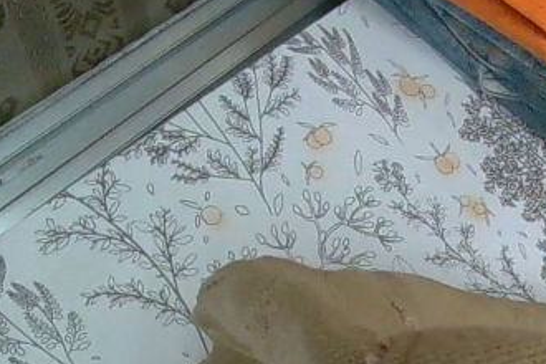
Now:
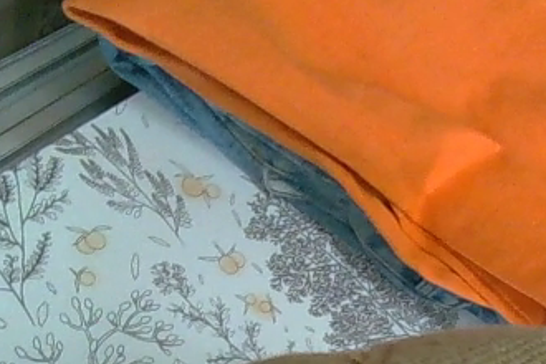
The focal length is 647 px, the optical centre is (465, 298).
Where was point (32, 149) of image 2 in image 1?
[267, 49]
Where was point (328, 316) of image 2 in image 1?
[541, 222]
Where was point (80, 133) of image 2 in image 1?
[308, 32]
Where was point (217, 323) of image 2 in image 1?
[434, 222]
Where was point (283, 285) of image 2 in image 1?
[497, 188]
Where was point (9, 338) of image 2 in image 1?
[251, 225]
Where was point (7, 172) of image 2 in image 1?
[247, 70]
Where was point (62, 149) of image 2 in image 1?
[292, 48]
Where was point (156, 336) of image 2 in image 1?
[377, 232]
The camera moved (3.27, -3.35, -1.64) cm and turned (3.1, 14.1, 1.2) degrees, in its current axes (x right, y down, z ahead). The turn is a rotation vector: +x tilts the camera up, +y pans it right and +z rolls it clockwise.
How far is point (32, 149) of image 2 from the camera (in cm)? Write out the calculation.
Same point in image 1: (267, 49)
Lens distortion: too large to triangulate
Depth by eye ≈ 31.6 cm
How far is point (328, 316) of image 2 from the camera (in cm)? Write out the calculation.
Same point in image 1: (541, 222)
Lens distortion: small
With the camera's turn undone = (541, 222) rotated by (-3.1, -14.1, -1.2) degrees = (380, 257)
Parallax in y = 257 - 316 = -59 px
Pixels from centre = 257 - 298 = -41 px
Depth = (focal length × move down - pixels from centre × move ahead) / parallax = (647 × (-3.35) - (-41) × (-1.64)) / (-59) = (-2167.45 - 67.24) / (-59) = -2234.69 / (-59) = 37.9 cm
